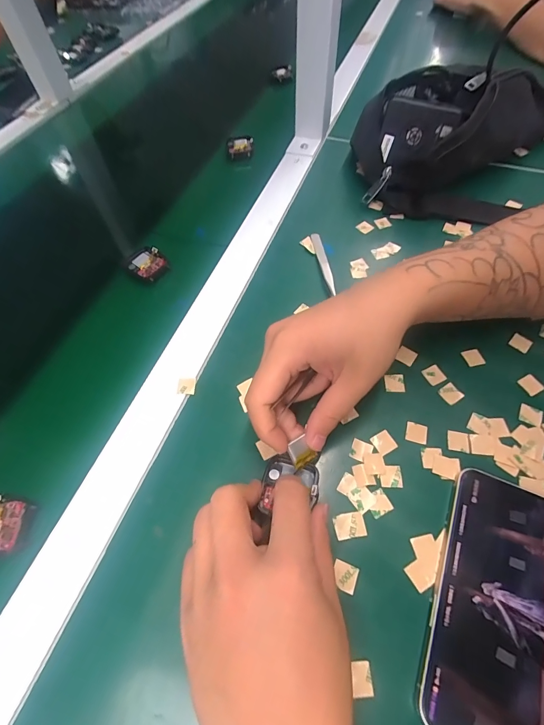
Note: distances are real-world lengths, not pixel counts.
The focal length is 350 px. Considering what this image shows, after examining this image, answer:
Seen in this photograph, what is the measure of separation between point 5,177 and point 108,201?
17.6 cm

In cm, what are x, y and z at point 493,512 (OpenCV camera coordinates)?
(14.6, 9.9, 23.1)

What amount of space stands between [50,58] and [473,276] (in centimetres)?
72.5

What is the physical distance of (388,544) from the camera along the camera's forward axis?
0.229 m

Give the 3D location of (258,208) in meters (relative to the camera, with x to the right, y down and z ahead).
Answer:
(-0.021, -0.233, 0.528)

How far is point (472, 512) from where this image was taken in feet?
0.759

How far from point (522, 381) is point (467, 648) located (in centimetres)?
19.7

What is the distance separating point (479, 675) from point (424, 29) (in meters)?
1.078

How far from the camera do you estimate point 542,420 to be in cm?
27.1

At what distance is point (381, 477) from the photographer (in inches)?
9.85

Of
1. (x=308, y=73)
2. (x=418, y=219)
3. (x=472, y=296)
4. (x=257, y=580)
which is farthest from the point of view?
(x=308, y=73)

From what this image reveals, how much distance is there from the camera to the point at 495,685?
0.611 feet

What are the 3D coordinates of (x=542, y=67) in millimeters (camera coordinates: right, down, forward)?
(454, -496, 588)

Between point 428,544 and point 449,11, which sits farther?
point 449,11

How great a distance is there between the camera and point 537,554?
0.218 m

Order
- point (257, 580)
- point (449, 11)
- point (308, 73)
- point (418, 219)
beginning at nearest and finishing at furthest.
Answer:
1. point (257, 580)
2. point (418, 219)
3. point (308, 73)
4. point (449, 11)

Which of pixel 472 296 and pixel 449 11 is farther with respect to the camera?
pixel 449 11

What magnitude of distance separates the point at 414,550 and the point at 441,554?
1.7 centimetres

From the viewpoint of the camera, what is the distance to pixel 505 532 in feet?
0.739

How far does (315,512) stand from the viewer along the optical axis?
0.743ft

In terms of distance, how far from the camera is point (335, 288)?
338mm

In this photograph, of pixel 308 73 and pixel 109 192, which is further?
pixel 109 192

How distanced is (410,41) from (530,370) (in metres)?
0.870
